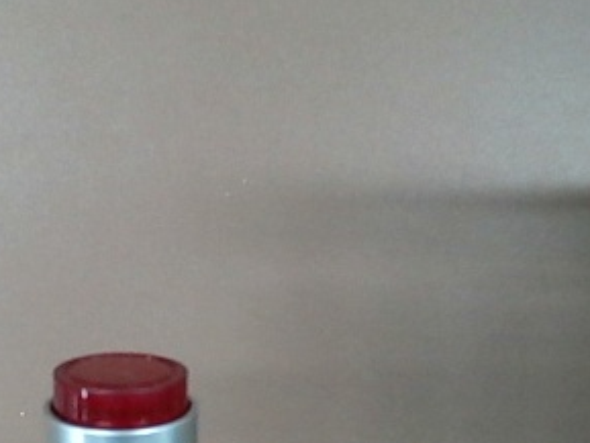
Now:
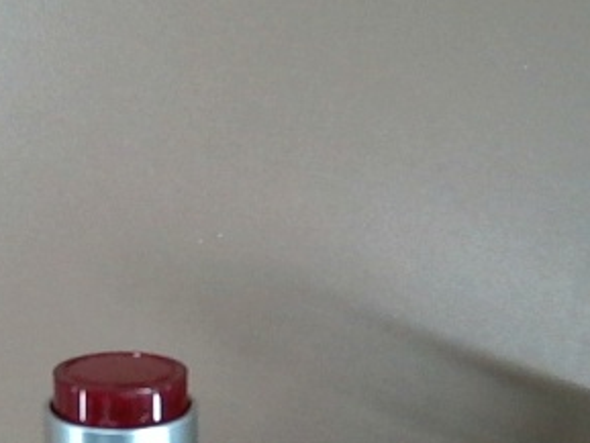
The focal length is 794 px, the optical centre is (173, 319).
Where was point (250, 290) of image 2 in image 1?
[296, 222]
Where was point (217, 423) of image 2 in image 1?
[313, 364]
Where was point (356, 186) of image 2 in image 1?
[361, 74]
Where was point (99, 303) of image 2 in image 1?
[153, 295]
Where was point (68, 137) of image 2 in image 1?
[58, 148]
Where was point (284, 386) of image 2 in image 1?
[371, 304]
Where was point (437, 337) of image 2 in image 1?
[511, 191]
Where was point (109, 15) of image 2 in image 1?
[48, 14]
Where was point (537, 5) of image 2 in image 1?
out of view
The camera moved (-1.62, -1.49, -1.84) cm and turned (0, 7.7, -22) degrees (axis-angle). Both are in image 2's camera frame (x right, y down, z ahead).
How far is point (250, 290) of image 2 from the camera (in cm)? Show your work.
Match in image 1: (296, 222)
Lens distortion: small
Without the rotation = (296, 222) rotated by (0, -7.7, 22) degrees = (218, 256)
Shift in y = 256 - 290 = -34 px
Pixels from centre = 256 - 319 = -63 px
Depth = (focal length × move down - pixels from centre × move ahead) / shift = (794 × (-1.49) - (-63) × (-1.84)) / (-34) = (-1183.06 - 115.92) / (-34) = -1298.98 / (-34) = 38.2 cm
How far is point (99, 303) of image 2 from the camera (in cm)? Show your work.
Match in image 1: (153, 295)
Lens distortion: small
Without the rotation = (153, 295) rotated by (0, -7.7, 22) degrees = (58, 268)
Shift in x = 58 - 99 = -41 px
Pixels from centre = 58 - 173 = -115 px
Depth = (focal length × move right - pixels from centre × move ahead) / shift = (794 × (-1.62) - (-115) × (-1.84)) / (-41) = (-1286.28 - 211.6) / (-41) = -1497.88 / (-41) = 36.5 cm
